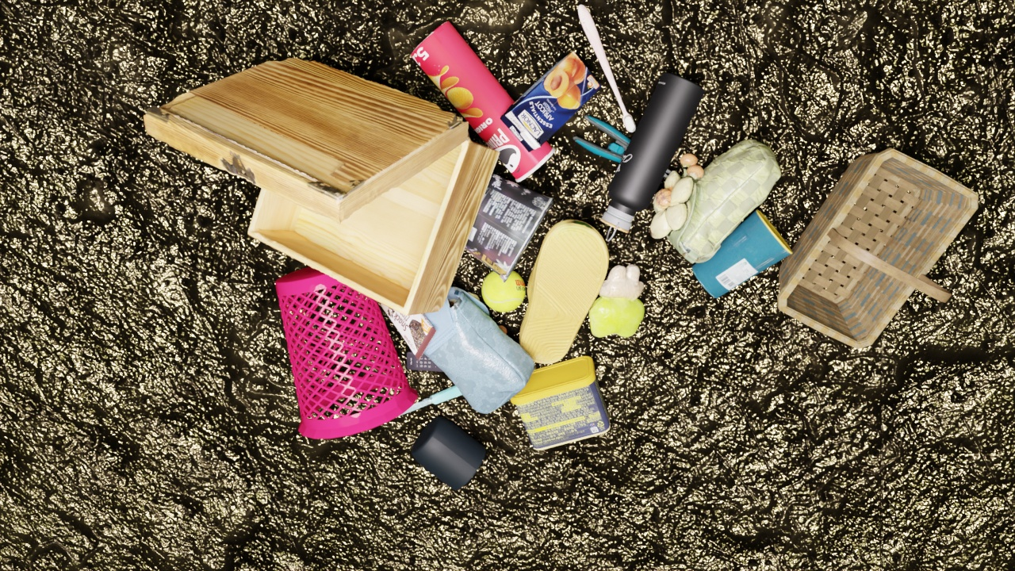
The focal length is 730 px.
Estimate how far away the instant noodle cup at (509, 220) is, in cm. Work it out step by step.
Edges: (524, 187), (485, 265)
Real size parallel to the image plane ≈ 12.0 cm
Size in the image = sqrt((524 - 485)^2 + (265 - 187)^2) = 87 px
Distance = focal length * real size / size in the image = 730 * 12.0 / 87 = 100.7 cm
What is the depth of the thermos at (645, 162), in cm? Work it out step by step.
Edges: (685, 79), (614, 230)
Real size parallel to the image plane ≈ 22.5 cm
Size in the image = sqrt((685 - 614)^2 + (230 - 79)^2) = 167 px
Distance = focal length * real size / size in the image = 730 * 22.5 / 167 = 98.4 cm
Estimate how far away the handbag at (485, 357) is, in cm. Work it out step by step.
Edges: (425, 313), (507, 401)
Real size parallel to the image plane ≈ 18.0 cm
Size in the image = sqrt((507 - 425)^2 + (401 - 313)^2) = 120 px
Distance = focal length * real size / size in the image = 730 * 18.0 / 120 = 109.5 cm
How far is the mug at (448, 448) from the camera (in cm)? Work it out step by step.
Edges: (421, 431), (475, 472)
Real size parallel to the image plane ≈ 11.2 cm
Size in the image = sqrt((475 - 421)^2 + (472 - 431)^2) = 68 px
Distance = focal length * real size / size in the image = 730 * 11.2 / 68 = 120.2 cm
